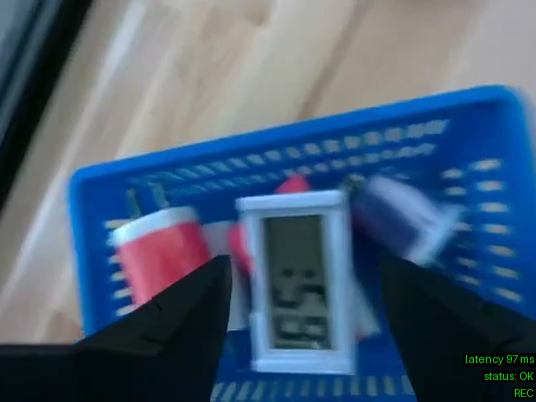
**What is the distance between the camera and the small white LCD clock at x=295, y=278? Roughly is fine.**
The small white LCD clock at x=295, y=278 lies at roughly 12cm from the camera.

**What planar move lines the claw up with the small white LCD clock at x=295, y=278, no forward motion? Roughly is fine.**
The gripper is lined up with the small white LCD clock at x=295, y=278 once it moves 0cm to the left and 1cm down.

